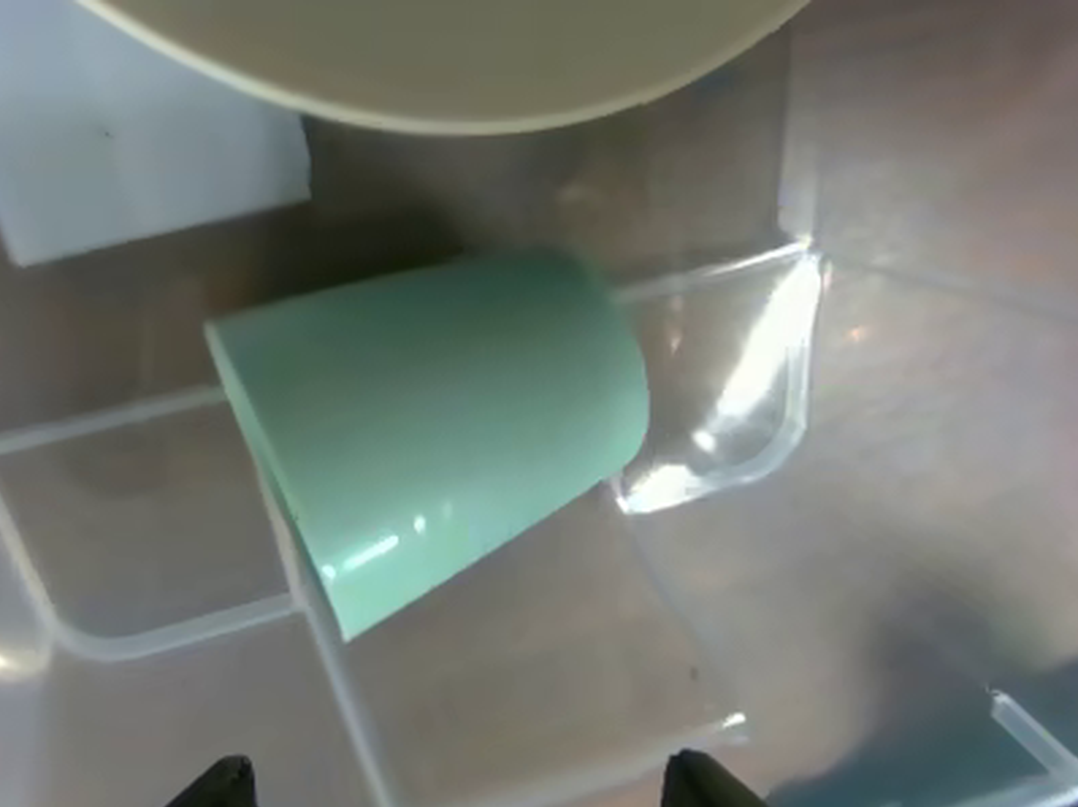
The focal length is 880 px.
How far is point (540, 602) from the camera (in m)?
0.303
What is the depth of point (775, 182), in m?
0.253
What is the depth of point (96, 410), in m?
0.226
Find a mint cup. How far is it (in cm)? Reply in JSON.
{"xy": [434, 388], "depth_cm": 18.7}
